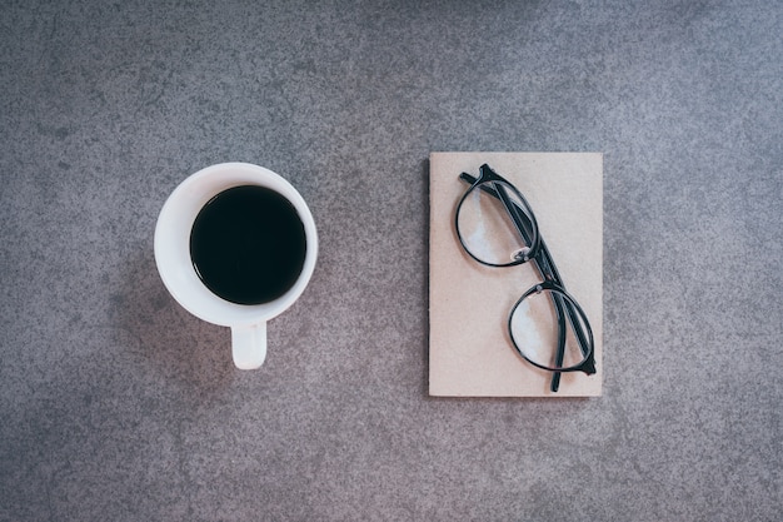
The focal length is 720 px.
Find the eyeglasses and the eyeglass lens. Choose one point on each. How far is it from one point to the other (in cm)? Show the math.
Eyeglasses: pixel (519, 244), depth ≈ 44.3 cm
Eyeglass lens: pixel (494, 224), depth ≈ 44.3 cm
Offset in the image plane ≈ 2.0 cm
Depth offset = 44.3 - 44.3 = 0.0 cm
Total distance = sqrt(offset in the image plane^2 + depth offset^2) = sqrt(2.0^2 + 0.0^2) = 2.0 cm
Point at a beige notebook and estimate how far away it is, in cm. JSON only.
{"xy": [497, 291], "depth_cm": 44.3}
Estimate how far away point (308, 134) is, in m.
0.45
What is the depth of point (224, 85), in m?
0.45
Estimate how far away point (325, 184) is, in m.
0.45
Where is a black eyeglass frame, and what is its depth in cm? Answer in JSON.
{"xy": [542, 267], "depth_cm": 43.9}
